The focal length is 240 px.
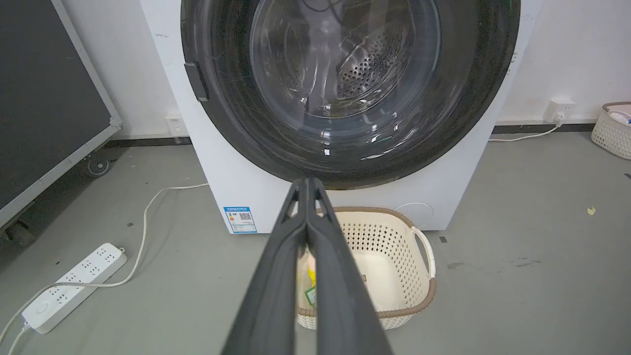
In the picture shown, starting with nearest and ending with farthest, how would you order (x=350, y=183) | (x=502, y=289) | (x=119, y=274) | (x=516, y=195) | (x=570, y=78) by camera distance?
(x=350, y=183), (x=502, y=289), (x=119, y=274), (x=516, y=195), (x=570, y=78)

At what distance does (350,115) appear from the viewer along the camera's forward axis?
0.49 m

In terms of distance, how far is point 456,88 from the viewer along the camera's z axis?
1.226ft

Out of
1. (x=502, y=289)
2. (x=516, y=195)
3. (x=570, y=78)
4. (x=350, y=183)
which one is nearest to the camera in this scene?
(x=350, y=183)

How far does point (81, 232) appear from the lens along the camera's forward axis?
2.559 ft

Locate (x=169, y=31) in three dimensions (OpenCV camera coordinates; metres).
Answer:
(-0.223, -0.220, 0.370)

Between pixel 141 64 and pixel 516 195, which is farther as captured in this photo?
pixel 141 64

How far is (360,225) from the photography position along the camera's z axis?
598 mm

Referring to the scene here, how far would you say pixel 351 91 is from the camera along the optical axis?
0.46m

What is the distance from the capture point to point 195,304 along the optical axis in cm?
57.6

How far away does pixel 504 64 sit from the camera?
338 mm

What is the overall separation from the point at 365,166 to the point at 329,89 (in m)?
0.16

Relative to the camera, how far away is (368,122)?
48.7 centimetres

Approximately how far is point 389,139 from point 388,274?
35.0 cm

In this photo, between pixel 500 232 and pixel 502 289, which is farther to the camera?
pixel 500 232

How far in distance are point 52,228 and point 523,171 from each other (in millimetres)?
1711

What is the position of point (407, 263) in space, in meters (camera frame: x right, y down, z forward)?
(0.216, 0.208, 0.536)

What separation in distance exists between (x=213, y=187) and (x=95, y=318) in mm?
435

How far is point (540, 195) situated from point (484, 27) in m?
0.74

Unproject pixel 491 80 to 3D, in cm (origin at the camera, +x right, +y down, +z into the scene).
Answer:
(27.4, -13.9, 35.3)

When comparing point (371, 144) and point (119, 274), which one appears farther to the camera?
point (119, 274)

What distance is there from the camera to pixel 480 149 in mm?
485

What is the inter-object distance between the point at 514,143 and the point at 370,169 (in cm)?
93.4
